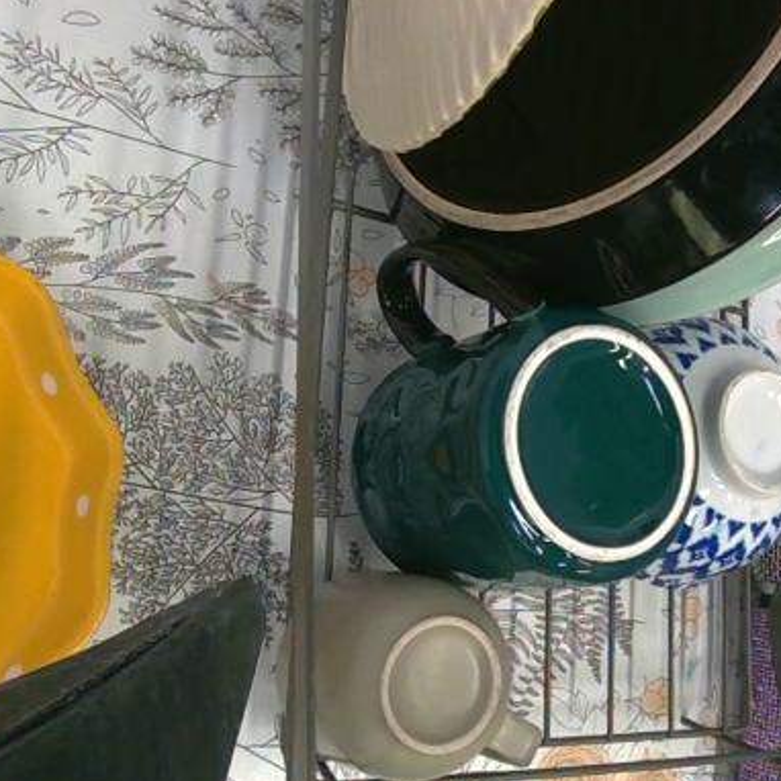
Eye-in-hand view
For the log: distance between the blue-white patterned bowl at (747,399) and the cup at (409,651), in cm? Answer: Best guess: 16.0 cm.
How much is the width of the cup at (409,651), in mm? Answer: Something like 60 mm.
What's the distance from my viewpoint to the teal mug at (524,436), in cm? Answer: Roughly 24.1 cm.
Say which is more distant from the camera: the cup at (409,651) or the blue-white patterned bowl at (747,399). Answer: The blue-white patterned bowl is further away.
